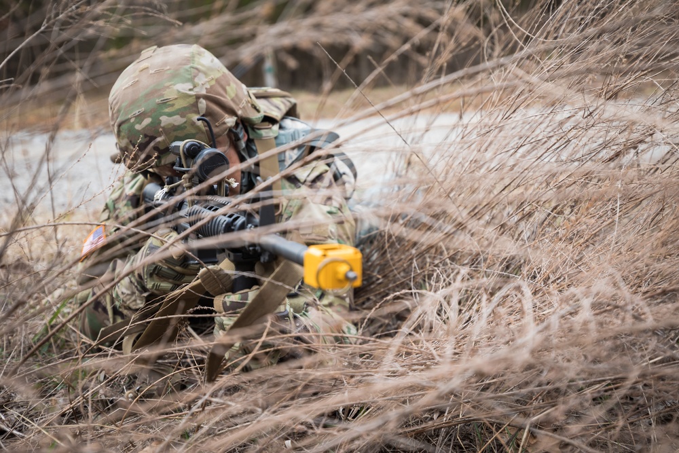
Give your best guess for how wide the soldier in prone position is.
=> 0.55 metres
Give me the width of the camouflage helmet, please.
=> 0.27 metres
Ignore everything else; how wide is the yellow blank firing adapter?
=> 0.06 metres
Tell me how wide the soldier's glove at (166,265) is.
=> 0.12 metres
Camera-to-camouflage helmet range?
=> 1.41 metres
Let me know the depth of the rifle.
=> 1.15 metres
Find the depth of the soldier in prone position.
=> 1.45 metres
